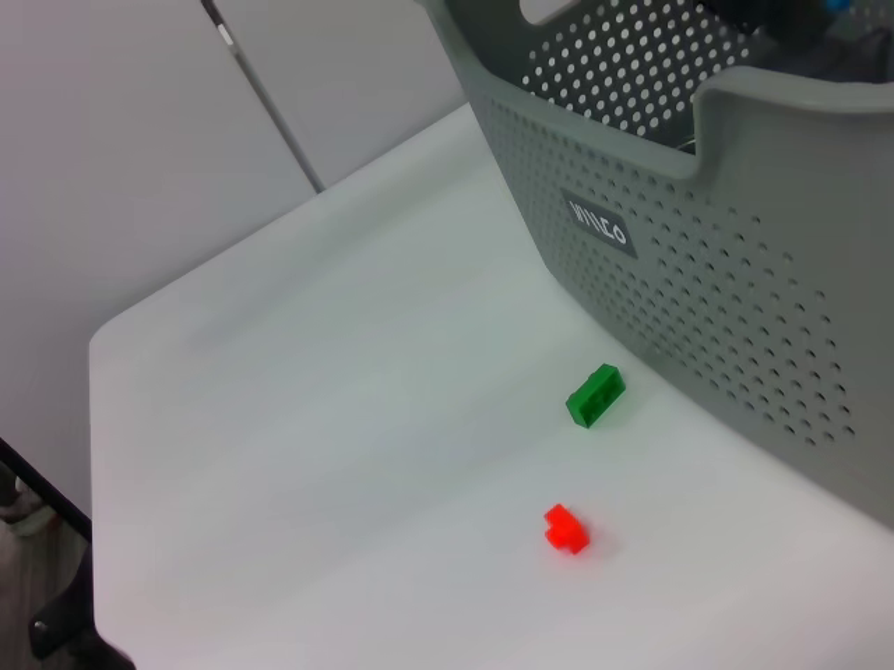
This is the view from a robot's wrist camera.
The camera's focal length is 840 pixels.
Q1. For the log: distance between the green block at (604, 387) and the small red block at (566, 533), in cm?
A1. My estimate is 8.7 cm.

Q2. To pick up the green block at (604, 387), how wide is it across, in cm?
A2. I'd say 1.8 cm.

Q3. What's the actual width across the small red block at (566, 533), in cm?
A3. It's about 2.1 cm across.

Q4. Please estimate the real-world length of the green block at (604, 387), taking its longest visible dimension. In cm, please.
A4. Roughly 3.3 cm at its longest.

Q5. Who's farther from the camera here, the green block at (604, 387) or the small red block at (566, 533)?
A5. The green block is further.

